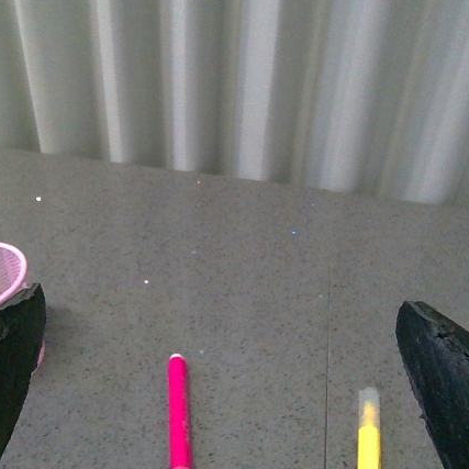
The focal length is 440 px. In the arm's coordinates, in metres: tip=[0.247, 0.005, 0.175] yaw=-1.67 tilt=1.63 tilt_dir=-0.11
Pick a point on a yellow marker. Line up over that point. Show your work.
Yellow marker: at (369, 431)
Going straight down, the gripper lands: below the image
Error right in the image ≈ 0.120 m
Error up in the image ≈ 0.135 m
Image right, in the arm's axes = (cos(yaw), sin(yaw)) = (cos(-1.67), sin(-1.67)) = (-0.099, -0.995)
Image up, in the arm's axes = (-sin(yaw), cos(yaw)) = (0.995, -0.099)
Move = error right × image right + error up × image up = 0.120 × (-0.099, -0.995) + 0.135 × (0.995, -0.099) = (0.122, -0.133) m
Goal = tip + move = (0.247, 0.005) + (0.122, -0.133) = (0.369, -0.128) m
Distance to move = √(0.122² + (-0.133)²) = 0.180 m
Lined up already (within 0.02 m)? 0.180 ≥ 0.02, so no
